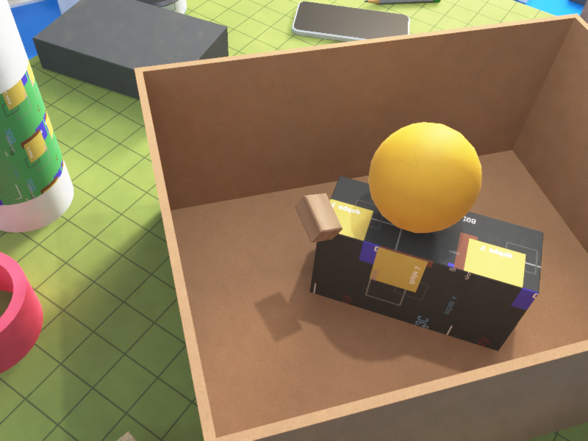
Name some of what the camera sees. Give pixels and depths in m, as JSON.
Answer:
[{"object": "block", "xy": [318, 217], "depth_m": 0.436}, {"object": "box", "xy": [124, 42], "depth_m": 0.684}, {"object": "phone", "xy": [347, 23], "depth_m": 0.797}]

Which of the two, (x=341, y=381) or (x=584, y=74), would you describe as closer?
(x=341, y=381)

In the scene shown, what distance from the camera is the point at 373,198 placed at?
1.428 ft

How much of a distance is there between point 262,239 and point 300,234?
0.037 metres

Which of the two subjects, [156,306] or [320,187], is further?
[320,187]

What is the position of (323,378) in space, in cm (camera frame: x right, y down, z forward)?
(2.4, 12.9, 47.7)

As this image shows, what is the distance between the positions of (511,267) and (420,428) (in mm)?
158

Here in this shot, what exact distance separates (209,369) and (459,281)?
21.1cm

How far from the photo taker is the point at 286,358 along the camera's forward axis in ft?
1.596

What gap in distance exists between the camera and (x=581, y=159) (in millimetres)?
558

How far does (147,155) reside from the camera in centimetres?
63.0

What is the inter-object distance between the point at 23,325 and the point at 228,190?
22.2 centimetres

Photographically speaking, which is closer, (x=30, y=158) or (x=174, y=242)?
(x=174, y=242)

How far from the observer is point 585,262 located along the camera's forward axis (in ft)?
1.858

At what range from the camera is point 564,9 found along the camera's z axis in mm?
2284

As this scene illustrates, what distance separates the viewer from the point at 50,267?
534 millimetres

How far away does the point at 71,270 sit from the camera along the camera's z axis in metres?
0.532

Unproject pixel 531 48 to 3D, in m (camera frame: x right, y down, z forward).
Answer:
(0.222, -0.161, 0.547)
